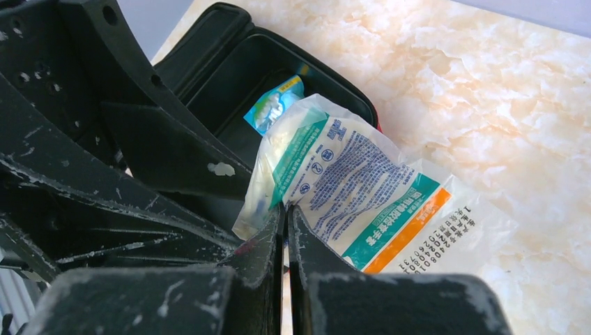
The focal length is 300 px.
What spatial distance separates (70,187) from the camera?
9.5 cm

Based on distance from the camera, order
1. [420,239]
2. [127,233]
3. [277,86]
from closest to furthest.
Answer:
[127,233] → [420,239] → [277,86]

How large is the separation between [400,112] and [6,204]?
0.350 metres

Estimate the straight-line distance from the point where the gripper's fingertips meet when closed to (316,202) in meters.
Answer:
0.018

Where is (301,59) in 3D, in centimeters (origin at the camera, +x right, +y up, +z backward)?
(0.6, 12.2, -33.4)

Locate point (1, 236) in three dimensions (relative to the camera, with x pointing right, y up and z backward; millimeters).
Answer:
(-104, -24, -106)

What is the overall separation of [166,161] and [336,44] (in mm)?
335

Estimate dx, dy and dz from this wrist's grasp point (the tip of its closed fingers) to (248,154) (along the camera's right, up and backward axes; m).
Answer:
(-0.062, 0.041, -0.269)

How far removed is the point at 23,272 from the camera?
4.94 inches

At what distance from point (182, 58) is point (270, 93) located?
126mm

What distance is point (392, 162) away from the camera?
5.50 inches

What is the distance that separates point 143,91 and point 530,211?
0.337 meters

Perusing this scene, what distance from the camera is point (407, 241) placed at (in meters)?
0.147

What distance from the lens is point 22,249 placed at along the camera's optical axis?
0.360ft

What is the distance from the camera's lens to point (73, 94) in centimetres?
12.6

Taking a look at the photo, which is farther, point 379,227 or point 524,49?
point 524,49

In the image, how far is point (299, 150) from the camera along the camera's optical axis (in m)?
0.127

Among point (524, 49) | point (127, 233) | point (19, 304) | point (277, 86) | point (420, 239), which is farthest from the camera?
point (19, 304)

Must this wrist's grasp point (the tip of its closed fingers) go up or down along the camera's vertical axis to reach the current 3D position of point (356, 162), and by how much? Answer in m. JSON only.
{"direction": "up", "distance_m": 0.024}

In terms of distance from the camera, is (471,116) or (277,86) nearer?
(471,116)

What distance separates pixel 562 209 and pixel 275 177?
295mm

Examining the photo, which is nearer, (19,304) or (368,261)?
(368,261)

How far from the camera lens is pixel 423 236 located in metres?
0.145

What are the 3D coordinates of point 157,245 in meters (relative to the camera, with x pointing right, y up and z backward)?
(-0.059, -0.033, -0.129)

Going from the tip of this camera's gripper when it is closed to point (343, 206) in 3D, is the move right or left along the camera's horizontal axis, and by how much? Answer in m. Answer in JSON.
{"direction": "right", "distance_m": 0.027}

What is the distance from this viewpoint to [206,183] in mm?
164

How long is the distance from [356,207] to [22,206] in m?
0.130
